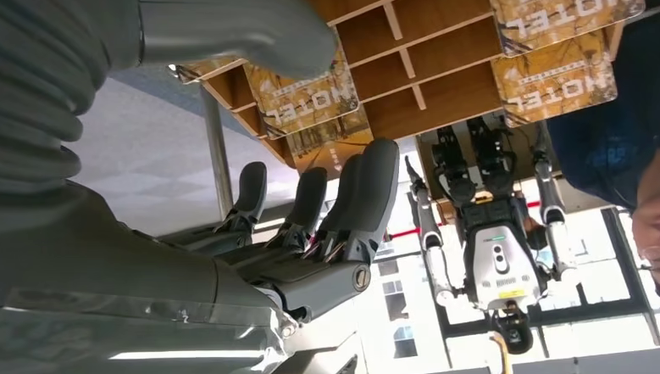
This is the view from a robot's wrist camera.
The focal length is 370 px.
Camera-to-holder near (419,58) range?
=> Looks like 20.3 cm.
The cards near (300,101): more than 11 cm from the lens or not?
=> yes
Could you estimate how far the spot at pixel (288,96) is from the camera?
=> About 20.1 cm.
